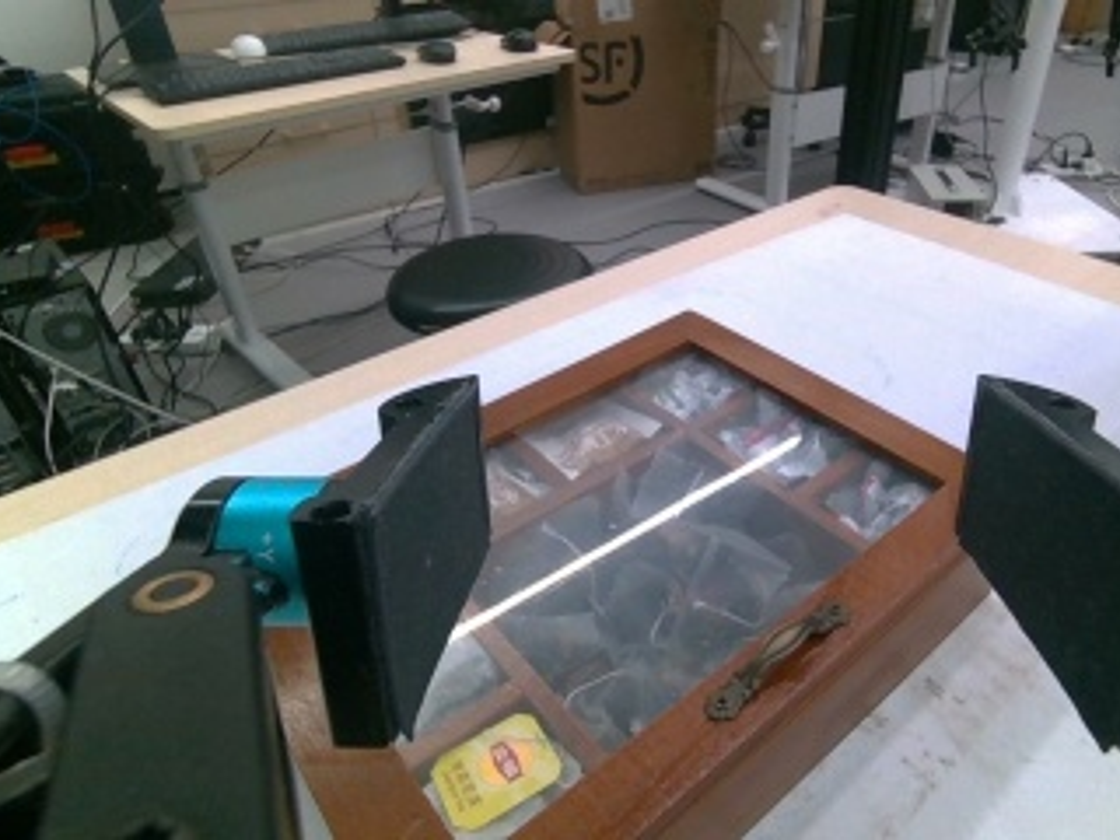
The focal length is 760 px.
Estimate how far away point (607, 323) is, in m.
0.54
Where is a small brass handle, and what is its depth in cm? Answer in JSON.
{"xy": [831, 617], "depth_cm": 24.9}
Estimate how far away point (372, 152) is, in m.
1.77
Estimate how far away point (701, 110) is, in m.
2.66
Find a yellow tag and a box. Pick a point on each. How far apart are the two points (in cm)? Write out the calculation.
Yellow tag: pixel (502, 764), depth: about 21.7 cm
Box: pixel (635, 92), depth: about 254.2 cm
Offset across the image: about 119.7 cm
Depth offset = 254.2 - 21.7 = 232.5 cm
Distance = sqrt(offset across the image^2 + depth offset^2) = sqrt(119.7^2 + 232.5^2) = 261.5 cm
